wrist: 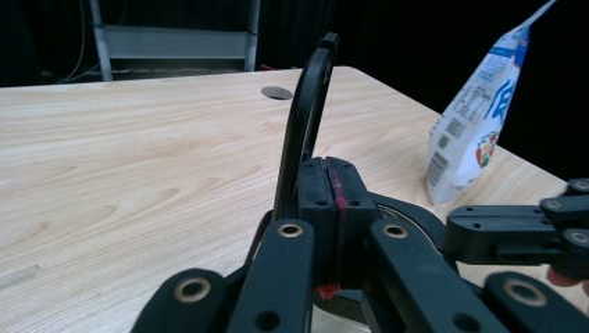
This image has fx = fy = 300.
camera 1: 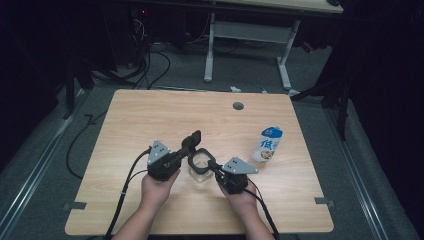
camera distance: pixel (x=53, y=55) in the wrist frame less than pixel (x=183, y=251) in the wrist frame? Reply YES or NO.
NO.

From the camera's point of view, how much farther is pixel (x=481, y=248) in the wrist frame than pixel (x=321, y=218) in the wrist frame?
5.1 centimeters.

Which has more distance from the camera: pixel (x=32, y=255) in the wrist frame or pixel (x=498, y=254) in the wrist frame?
Pixel (x=32, y=255) in the wrist frame.

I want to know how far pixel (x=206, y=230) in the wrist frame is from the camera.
23.5 centimeters.

